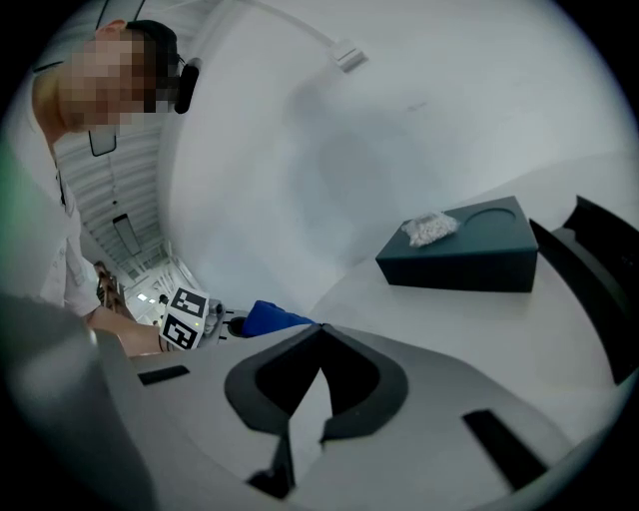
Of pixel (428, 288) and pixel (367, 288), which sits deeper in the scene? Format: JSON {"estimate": "pixel (367, 288)"}
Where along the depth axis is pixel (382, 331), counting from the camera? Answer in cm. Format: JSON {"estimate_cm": 20.6}
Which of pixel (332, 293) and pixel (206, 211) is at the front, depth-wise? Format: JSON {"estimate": "pixel (332, 293)"}
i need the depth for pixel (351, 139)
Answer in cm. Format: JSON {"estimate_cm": 40.0}
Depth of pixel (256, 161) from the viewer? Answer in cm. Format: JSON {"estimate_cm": 57.0}
